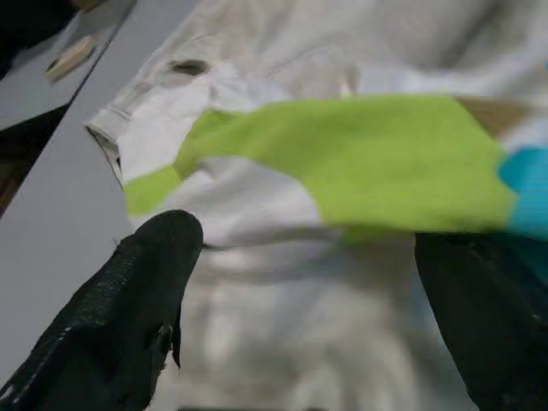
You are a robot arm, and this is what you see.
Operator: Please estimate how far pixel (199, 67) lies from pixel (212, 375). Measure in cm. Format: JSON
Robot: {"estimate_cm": 27.9}
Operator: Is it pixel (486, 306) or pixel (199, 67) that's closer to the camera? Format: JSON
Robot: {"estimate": "pixel (486, 306)"}
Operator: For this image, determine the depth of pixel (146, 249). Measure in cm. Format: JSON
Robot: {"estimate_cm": 7.4}
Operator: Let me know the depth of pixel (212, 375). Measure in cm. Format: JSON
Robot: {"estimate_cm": 17.4}
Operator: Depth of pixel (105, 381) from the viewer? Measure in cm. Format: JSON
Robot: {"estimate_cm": 6.0}
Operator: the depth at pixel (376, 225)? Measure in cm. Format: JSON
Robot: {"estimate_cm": 7.6}
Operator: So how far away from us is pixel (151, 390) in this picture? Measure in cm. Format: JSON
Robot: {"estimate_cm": 7.2}
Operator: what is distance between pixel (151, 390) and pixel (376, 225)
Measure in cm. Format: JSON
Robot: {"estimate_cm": 5.9}
